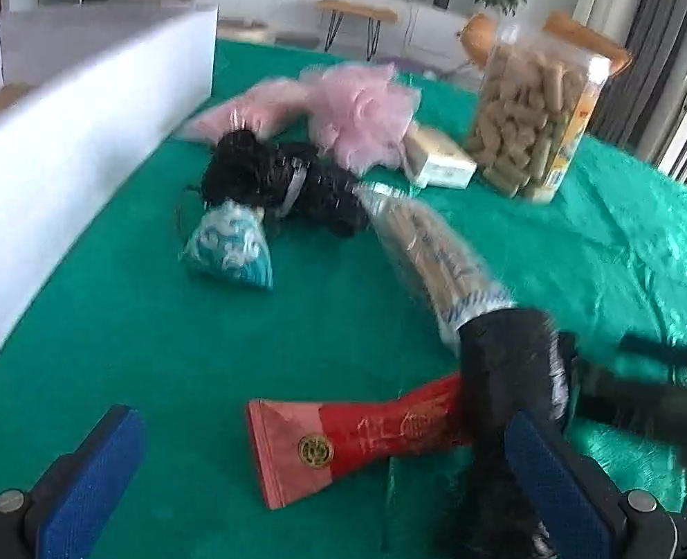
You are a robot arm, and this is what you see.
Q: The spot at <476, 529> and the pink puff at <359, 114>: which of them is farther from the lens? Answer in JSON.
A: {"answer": "pink puff at <359, 114>"}
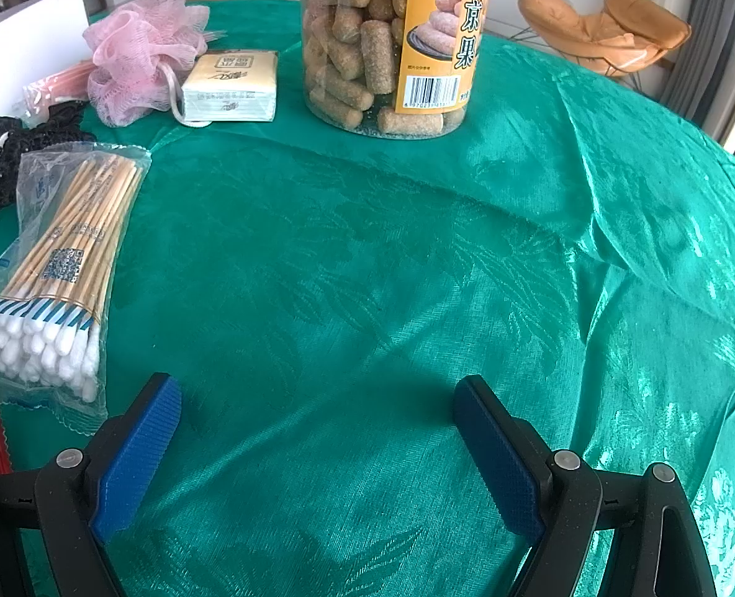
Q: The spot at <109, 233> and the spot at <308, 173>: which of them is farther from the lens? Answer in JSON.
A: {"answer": "spot at <308, 173>"}
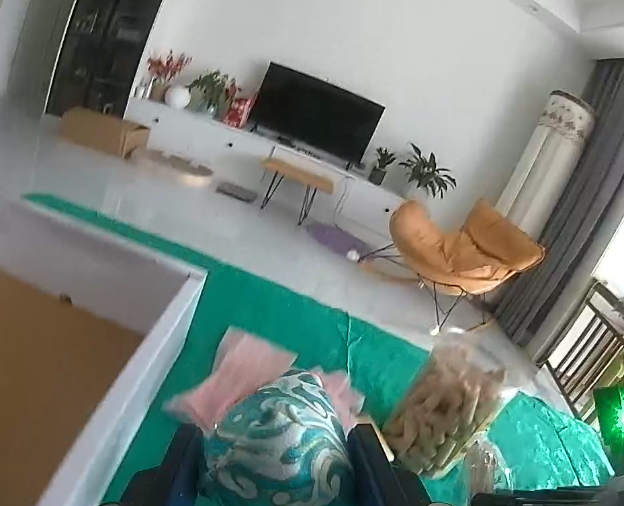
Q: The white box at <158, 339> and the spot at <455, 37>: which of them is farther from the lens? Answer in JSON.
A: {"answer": "spot at <455, 37>"}
